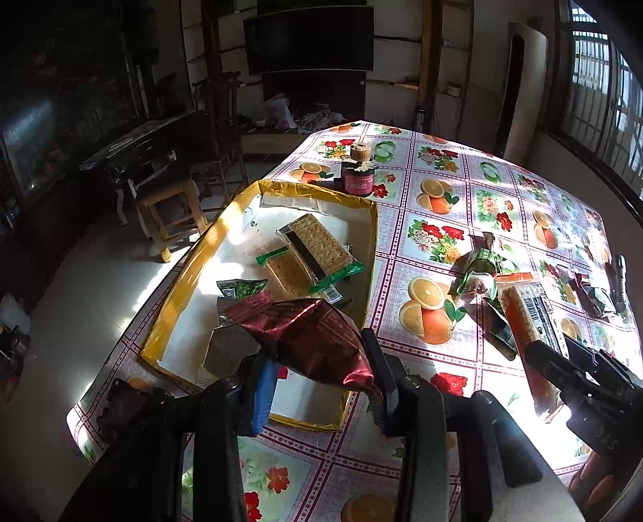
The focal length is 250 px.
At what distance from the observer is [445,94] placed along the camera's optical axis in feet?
5.079

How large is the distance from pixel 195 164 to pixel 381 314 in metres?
1.549

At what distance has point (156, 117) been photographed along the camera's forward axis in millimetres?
2185

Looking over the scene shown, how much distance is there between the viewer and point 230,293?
9.03 inches

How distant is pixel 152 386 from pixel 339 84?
8.382 ft

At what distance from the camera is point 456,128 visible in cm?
170.3

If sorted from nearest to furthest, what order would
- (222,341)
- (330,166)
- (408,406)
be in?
(408,406) → (222,341) → (330,166)

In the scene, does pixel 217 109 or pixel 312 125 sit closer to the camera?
pixel 217 109

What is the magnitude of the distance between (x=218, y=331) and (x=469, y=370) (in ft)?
0.826

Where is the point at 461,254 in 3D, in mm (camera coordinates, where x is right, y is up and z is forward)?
(204, 23, 315)

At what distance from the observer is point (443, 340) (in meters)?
0.232

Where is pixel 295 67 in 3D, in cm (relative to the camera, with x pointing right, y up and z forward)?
(-24.0, 196.4, 177.6)

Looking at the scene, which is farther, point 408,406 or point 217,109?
point 217,109

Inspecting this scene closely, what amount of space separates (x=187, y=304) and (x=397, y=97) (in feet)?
7.933

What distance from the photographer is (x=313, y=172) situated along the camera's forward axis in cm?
47.3

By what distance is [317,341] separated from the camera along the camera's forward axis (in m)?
0.095

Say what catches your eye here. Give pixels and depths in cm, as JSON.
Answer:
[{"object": "crinkled maroon foil packet", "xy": [318, 341], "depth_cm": 9.5}]

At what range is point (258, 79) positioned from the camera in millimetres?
1965
